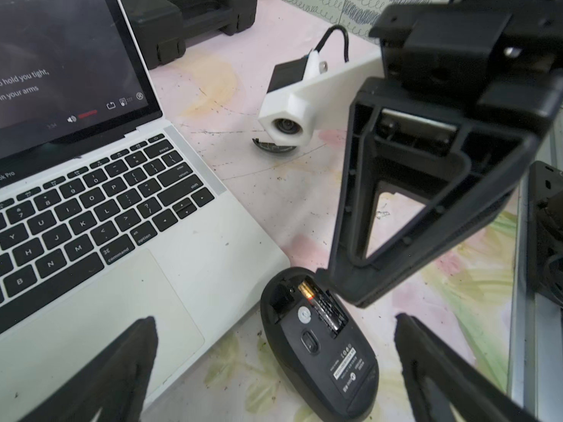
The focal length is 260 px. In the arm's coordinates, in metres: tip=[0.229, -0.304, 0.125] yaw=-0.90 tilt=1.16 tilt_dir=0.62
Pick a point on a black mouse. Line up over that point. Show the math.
Black mouse: pixel (315, 341)
Going straight down, the gripper lands at: (259, 370)
Gap right in the picture ≈ 0.036 m
Gap up in the picture ≈ 0.013 m
Picture right, in the arm's axes = (cos(yaw), sin(yaw)) = (cos(-0.90), sin(-0.90)) = (0.622, -0.783)
Picture up, in the arm's axes = (-sin(yaw), cos(yaw)) = (0.783, 0.622)
Move = gap right × picture right + gap up × picture up = 0.036 × (0.622, -0.783) + 0.013 × (0.783, 0.622) = (0.033, -0.020) m
Goal = tip + move = (0.229, -0.304) + (0.033, -0.020) = (0.262, -0.324) m
Distance to move = √(0.033² + (-0.020)²) = 0.039 m
Already lined up (within 0.02 m)? 0.039 ≥ 0.02, so no
